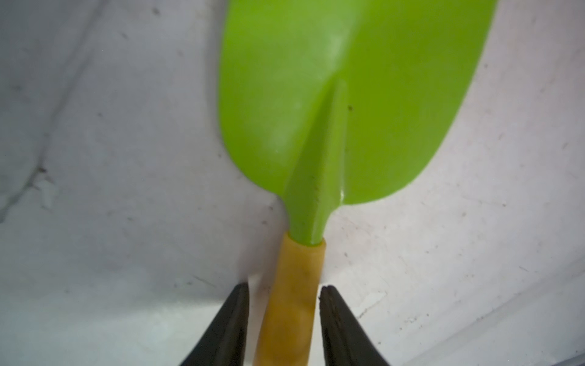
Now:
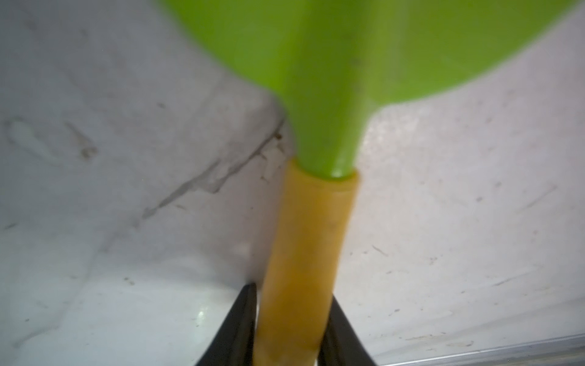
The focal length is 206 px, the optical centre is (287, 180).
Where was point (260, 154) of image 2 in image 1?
[33, 185]
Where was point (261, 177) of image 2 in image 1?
[43, 207]
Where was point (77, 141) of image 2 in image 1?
out of view
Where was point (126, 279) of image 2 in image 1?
out of view
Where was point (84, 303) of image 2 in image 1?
out of view
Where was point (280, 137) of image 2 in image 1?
[46, 171]
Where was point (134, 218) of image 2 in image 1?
out of view
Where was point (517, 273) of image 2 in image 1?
[369, 301]
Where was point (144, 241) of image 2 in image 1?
out of view
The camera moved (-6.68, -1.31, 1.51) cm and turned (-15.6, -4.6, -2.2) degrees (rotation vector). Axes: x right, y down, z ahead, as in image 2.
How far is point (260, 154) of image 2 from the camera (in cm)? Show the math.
Same point in image 1: (33, 185)
Lens distortion: small
Without the rotation = (33, 185) rotated by (15.6, 4.6, 2.2) degrees = (64, 121)
Disparity in x = 64 − 260 = -196 px
Pixels from centre = 64 − 287 = -223 px
Depth = (focal length × move right − pixels from centre × move ahead) / disparity = (206 × (-6.68) − (-223) × 1.51) / (-196) = (-1376.08 − (-336.73)) / (-196) = -1039.35 / (-196) = 5.3 cm
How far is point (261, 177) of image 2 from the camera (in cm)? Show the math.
Same point in image 1: (43, 207)
Lens distortion: small
Without the rotation = (43, 207) rotated by (15.6, 4.6, 2.2) degrees = (78, 142)
Disparity in x = 78 − 261 = -183 px
Pixels from centre = 78 − 287 = -209 px
Depth = (focal length × move right − pixels from centre × move ahead) / disparity = (206 × (-6.68) − (-209) × 1.51) / (-183) = (-1376.08 − (-315.59)) / (-183) = -1060.49 / (-183) = 5.8 cm
